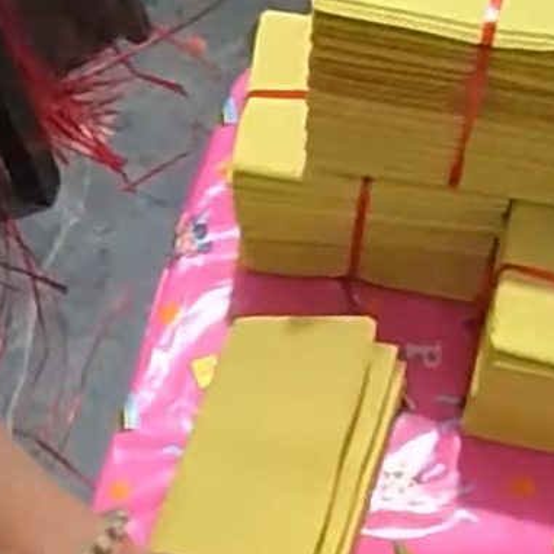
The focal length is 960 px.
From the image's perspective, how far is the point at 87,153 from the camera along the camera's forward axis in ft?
5.325

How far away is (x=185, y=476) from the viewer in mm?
603

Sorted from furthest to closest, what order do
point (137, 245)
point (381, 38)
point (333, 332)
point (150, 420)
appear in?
point (137, 245) → point (150, 420) → point (333, 332) → point (381, 38)

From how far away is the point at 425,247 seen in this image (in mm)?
612

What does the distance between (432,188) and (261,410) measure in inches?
6.64

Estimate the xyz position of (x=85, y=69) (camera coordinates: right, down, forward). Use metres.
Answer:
(-0.333, -0.359, 1.678)

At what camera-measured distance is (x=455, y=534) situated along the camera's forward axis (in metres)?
0.600

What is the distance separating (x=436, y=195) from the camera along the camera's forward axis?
55.9cm

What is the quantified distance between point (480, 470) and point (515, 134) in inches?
9.09

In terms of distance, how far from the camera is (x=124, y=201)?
5.106 feet

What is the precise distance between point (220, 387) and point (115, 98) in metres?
1.148

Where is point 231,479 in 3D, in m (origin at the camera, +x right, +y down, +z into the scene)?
(-0.028, 0.123, 0.583)

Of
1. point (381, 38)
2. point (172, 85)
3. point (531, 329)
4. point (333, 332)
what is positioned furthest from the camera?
point (172, 85)

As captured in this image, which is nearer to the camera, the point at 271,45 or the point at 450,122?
the point at 450,122

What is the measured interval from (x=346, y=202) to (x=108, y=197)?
1049mm

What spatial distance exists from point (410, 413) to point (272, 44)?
252 mm

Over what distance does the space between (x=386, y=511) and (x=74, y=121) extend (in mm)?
1155

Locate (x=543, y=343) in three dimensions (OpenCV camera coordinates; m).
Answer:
(0.140, 0.036, 0.511)

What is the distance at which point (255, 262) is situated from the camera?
66.0 cm

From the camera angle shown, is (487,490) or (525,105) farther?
(487,490)

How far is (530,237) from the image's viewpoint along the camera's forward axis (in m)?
0.542

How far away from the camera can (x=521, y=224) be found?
1.790ft

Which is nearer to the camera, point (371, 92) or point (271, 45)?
point (371, 92)
